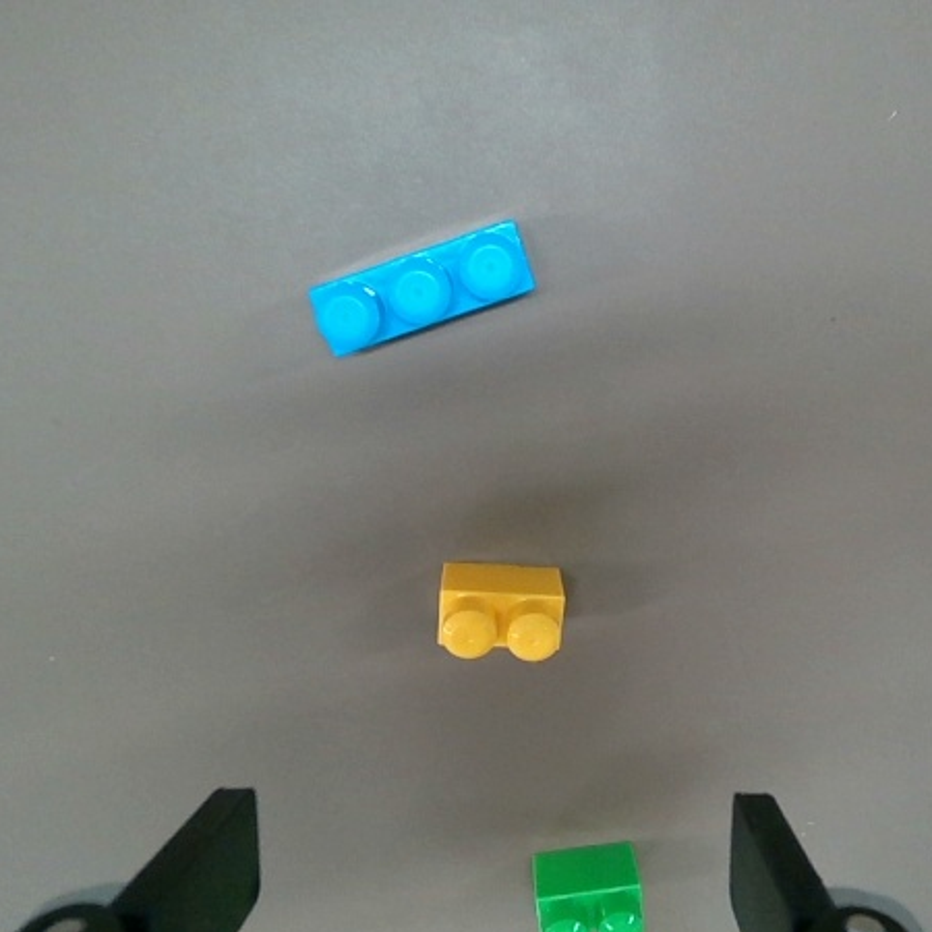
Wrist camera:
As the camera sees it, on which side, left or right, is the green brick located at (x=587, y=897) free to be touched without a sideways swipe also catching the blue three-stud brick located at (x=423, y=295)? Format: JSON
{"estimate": "right"}
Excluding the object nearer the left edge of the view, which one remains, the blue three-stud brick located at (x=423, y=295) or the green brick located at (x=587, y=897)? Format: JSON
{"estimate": "the green brick"}
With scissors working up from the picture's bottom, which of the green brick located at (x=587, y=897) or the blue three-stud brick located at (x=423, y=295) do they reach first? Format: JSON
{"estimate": "the green brick"}
